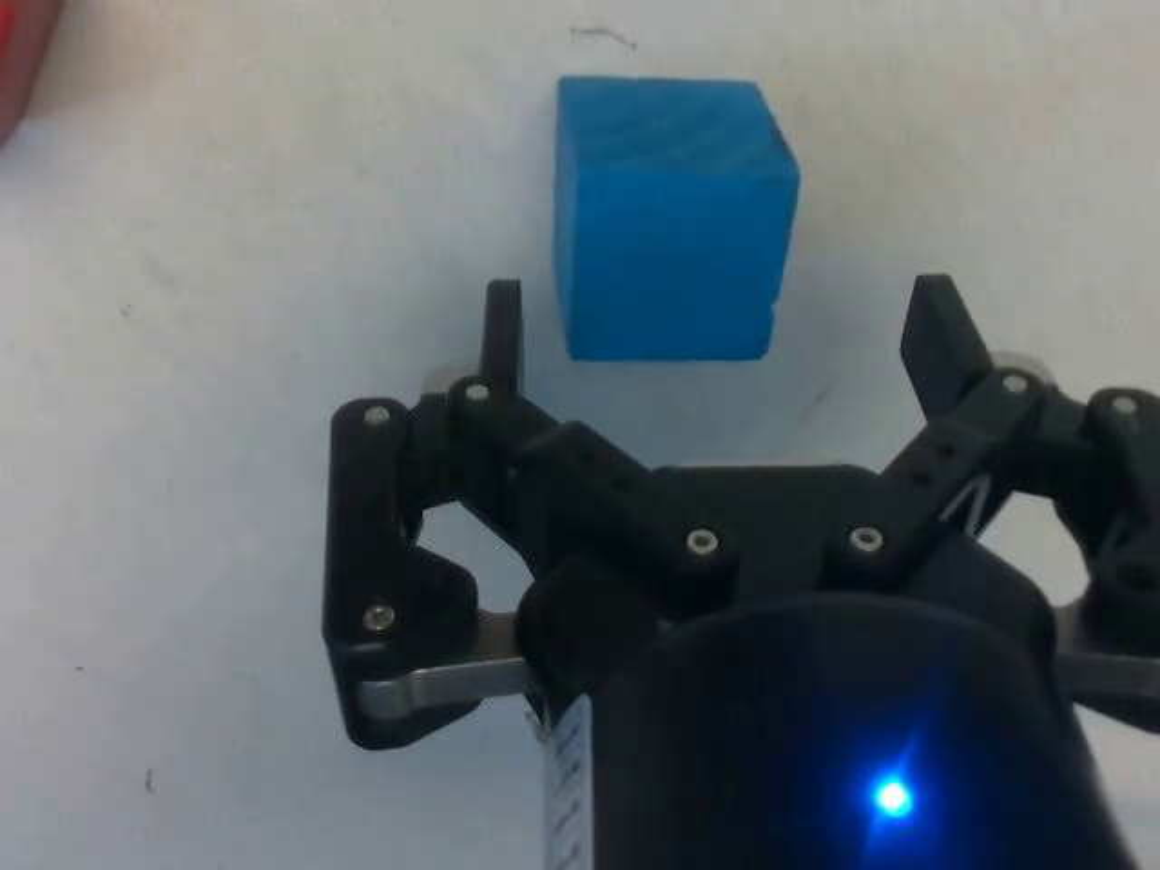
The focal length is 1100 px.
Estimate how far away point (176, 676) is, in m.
0.399
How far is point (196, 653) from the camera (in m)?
0.391
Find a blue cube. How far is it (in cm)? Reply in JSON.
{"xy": [678, 176], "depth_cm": 23.1}
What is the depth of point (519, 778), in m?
0.458
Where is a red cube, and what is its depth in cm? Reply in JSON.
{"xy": [19, 55], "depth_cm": 22.2}
